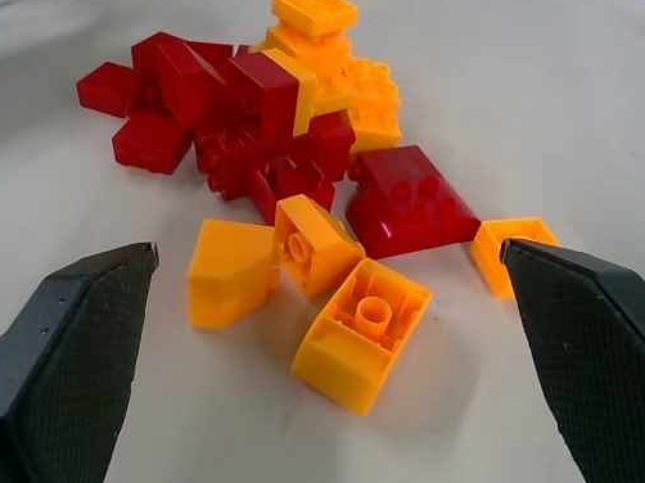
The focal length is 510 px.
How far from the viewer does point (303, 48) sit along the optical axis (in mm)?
235

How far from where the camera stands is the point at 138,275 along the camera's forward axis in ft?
0.297

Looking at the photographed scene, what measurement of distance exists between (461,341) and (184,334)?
0.107m

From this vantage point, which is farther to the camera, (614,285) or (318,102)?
(318,102)

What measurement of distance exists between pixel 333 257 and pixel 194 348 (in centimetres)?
6.1

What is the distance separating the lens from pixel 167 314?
19.0 cm

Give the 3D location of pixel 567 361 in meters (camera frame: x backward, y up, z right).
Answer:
(-0.081, -0.019, 0.039)

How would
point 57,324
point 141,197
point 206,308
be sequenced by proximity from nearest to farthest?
1. point 57,324
2. point 206,308
3. point 141,197

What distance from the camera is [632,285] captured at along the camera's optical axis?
0.244 ft

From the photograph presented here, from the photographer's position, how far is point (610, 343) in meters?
0.071

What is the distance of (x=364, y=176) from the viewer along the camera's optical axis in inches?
9.91

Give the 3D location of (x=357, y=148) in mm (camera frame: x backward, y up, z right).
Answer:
(-268, 49, 18)

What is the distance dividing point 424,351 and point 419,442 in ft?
0.118

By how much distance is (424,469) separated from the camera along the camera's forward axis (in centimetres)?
16.6

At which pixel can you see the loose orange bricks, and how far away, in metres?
[360, 334], 0.181 metres

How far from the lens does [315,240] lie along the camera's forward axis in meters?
0.190

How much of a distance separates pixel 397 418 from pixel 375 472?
2.1cm

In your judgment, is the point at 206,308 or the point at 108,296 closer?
the point at 108,296
